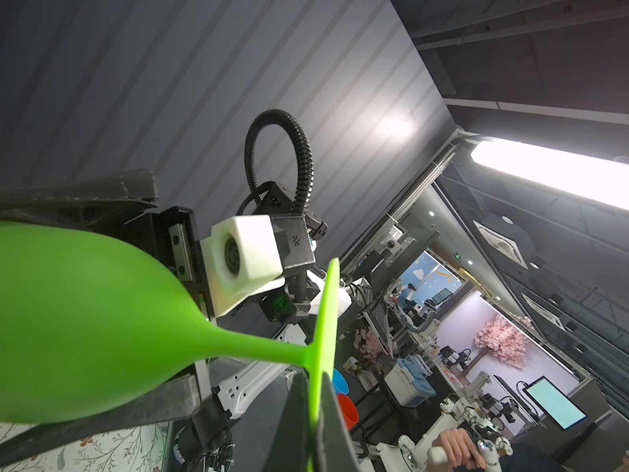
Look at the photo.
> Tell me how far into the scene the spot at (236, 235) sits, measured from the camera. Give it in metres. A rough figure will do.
0.12
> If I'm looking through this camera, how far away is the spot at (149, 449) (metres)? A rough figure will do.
0.49
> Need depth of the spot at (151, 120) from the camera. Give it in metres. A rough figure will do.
0.54
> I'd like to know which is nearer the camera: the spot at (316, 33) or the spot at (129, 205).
spot at (129, 205)
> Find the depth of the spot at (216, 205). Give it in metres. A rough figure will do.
0.65
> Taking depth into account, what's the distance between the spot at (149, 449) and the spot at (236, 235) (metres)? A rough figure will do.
0.59
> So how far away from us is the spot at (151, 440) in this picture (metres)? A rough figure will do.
0.50
